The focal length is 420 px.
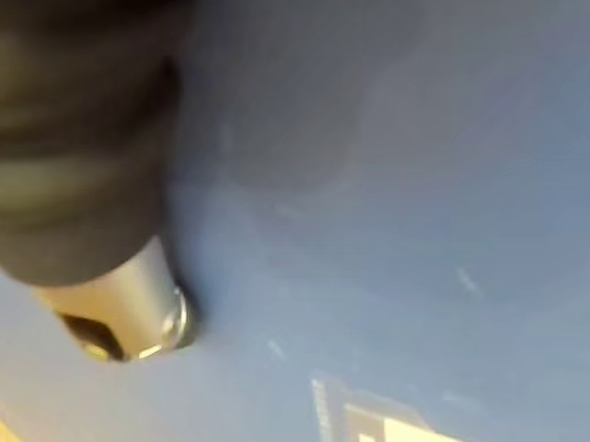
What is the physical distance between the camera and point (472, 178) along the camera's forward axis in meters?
0.081

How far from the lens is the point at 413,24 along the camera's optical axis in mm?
79

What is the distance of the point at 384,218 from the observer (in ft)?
0.297

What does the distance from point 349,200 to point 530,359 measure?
0.059 meters

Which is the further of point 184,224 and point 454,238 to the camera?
point 184,224

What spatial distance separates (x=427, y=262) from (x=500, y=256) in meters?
0.014

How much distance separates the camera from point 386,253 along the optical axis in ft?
0.338

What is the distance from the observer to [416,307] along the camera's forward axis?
11.0 cm

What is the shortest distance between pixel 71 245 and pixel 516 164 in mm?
85

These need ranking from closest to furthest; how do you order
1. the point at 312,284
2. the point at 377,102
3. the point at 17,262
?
the point at 17,262 → the point at 377,102 → the point at 312,284

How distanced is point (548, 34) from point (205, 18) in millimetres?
57

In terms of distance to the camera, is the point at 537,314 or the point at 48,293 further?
the point at 537,314

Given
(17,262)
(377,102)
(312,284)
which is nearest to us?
(17,262)

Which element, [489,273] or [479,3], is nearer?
[479,3]

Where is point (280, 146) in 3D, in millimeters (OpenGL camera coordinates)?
(-4, 18, -104)

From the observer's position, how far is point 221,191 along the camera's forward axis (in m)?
0.116

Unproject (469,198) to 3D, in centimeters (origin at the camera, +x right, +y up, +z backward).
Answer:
(3.1, 0.4, -7.9)

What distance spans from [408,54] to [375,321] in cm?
7.2

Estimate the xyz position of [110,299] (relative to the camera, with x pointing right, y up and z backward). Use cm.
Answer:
(-3.8, -1.6, -8.3)

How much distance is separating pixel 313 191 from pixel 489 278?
4.5cm

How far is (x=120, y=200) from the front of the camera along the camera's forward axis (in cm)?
6.9

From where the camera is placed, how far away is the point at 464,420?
0.126m

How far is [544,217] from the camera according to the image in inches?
3.23
